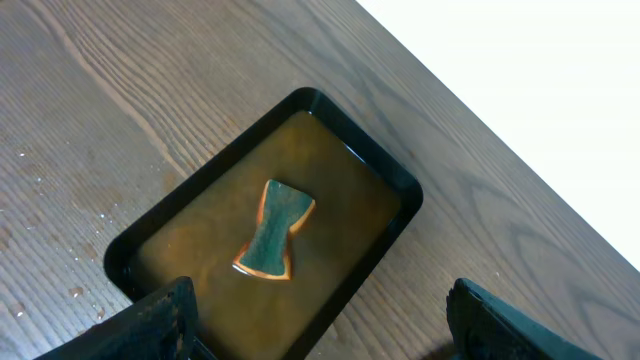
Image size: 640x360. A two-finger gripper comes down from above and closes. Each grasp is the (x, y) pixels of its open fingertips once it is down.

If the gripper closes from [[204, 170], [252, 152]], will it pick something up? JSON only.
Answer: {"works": false, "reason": "too_narrow"}

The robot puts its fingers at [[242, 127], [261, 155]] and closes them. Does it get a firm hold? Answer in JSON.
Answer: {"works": true}

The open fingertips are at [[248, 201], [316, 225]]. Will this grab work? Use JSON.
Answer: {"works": true}

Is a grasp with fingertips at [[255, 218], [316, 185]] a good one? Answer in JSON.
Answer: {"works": false, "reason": "slips"}

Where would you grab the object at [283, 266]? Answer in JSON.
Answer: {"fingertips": [[245, 222], [299, 244]]}

